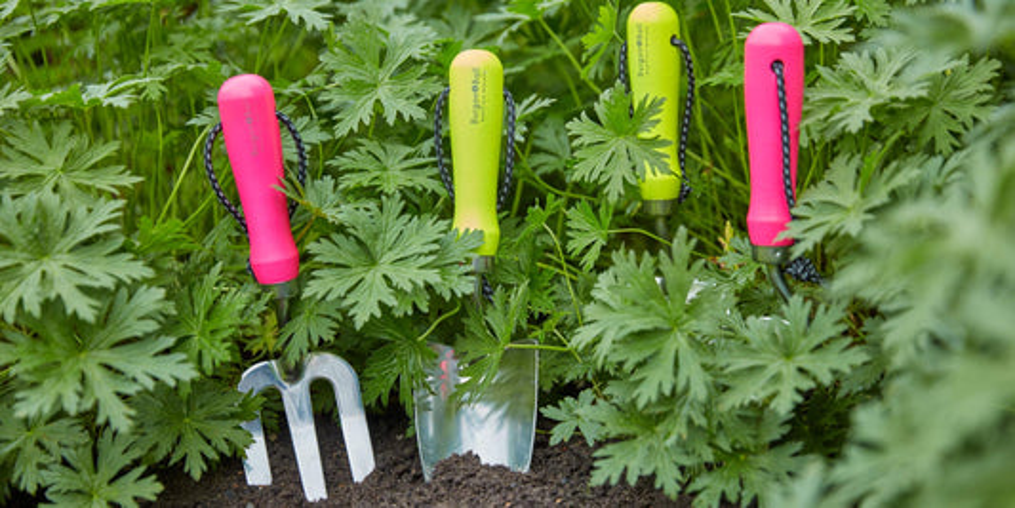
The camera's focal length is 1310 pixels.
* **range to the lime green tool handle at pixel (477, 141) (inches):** 32.3
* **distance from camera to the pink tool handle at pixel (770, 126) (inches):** 30.2
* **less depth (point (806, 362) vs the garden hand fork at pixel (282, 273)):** point (806, 362)
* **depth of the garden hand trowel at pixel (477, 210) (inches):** 32.8
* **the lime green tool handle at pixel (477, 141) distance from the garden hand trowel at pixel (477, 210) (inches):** 1.7
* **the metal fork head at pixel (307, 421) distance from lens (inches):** 33.1
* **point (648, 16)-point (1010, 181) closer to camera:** point (1010, 181)
